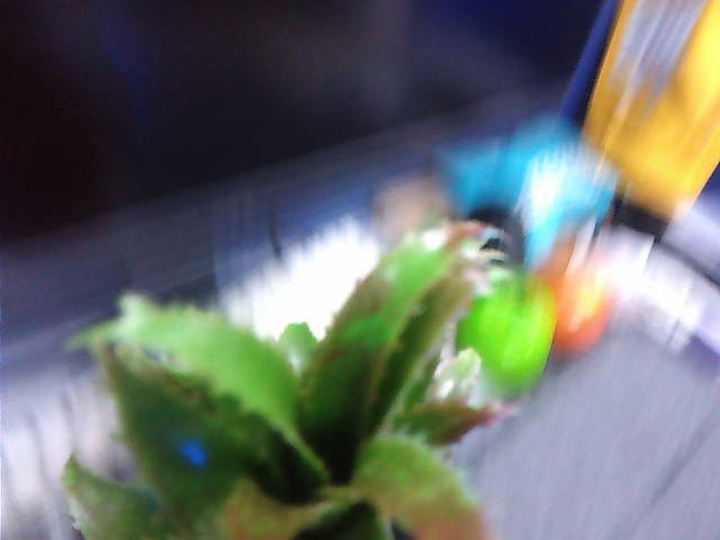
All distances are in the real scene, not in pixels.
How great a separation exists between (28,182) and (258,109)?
97 millimetres

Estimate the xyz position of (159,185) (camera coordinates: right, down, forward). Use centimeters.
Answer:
(-9.2, -3.8, 22.4)

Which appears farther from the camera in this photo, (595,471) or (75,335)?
(75,335)

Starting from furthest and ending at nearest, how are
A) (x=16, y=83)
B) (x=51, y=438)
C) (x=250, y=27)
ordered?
(x=51, y=438), (x=250, y=27), (x=16, y=83)

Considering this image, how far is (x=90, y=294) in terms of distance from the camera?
399 mm

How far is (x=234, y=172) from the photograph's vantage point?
0.247 m

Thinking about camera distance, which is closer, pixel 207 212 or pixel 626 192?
pixel 207 212

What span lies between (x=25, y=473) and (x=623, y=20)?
0.706 metres

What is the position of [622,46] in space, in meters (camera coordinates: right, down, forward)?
(0.299, -0.266, 0.607)

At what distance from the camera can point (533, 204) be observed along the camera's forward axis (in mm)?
518

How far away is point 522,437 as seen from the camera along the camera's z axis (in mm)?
350

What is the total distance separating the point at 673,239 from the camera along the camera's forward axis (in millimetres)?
507

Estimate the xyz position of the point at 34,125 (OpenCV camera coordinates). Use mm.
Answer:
(-116, -51, 178)

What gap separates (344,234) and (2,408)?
26.8cm

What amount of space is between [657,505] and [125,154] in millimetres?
368

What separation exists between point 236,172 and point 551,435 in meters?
0.270

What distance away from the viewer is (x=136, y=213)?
0.225 meters

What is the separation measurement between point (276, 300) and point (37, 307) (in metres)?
0.180

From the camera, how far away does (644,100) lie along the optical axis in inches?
23.18

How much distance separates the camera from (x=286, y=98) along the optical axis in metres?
0.240

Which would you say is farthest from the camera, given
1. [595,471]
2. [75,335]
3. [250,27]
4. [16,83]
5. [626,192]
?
[626,192]

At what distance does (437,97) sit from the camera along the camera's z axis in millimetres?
314

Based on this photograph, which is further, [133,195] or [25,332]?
[25,332]
